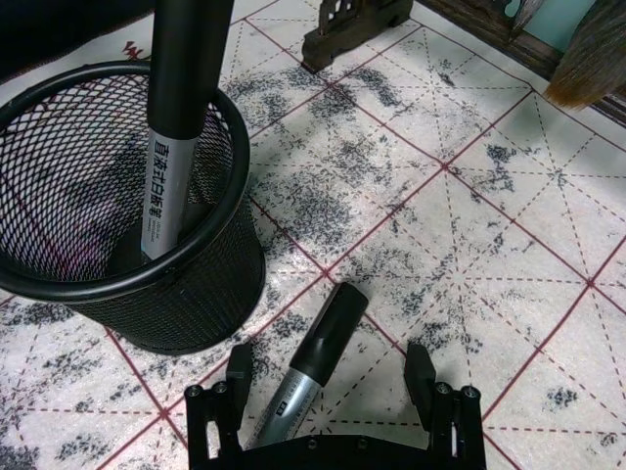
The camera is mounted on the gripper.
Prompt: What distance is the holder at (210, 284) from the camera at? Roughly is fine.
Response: 0.14m

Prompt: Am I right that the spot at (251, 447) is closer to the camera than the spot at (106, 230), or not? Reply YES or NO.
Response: YES

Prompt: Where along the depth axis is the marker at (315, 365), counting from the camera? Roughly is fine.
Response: 0.17m

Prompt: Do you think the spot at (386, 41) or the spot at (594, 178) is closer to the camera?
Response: the spot at (594, 178)

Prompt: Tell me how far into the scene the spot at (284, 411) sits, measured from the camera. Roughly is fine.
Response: 0.16m

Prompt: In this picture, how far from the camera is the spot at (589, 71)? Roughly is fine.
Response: 0.16m

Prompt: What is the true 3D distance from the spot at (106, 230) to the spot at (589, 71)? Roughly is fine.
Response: 0.24m

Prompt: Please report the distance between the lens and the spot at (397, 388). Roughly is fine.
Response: 0.18m

